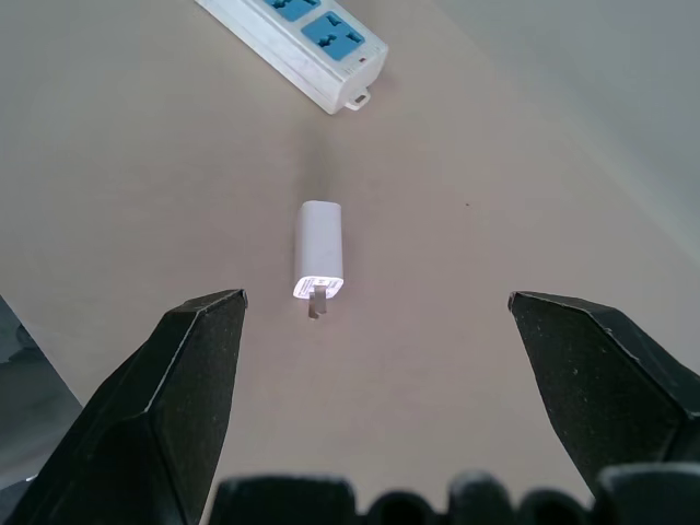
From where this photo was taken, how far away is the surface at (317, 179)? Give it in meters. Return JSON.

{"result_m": 0.293}

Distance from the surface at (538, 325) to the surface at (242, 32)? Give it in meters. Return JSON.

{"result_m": 0.295}

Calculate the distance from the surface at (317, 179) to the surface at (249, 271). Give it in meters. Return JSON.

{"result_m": 0.081}

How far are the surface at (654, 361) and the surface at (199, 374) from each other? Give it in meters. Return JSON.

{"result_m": 0.071}

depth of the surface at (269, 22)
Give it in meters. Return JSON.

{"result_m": 0.281}

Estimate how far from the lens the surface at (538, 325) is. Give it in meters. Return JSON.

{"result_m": 0.090}

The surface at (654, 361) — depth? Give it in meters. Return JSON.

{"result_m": 0.063}

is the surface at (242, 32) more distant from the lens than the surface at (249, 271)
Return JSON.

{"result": true}

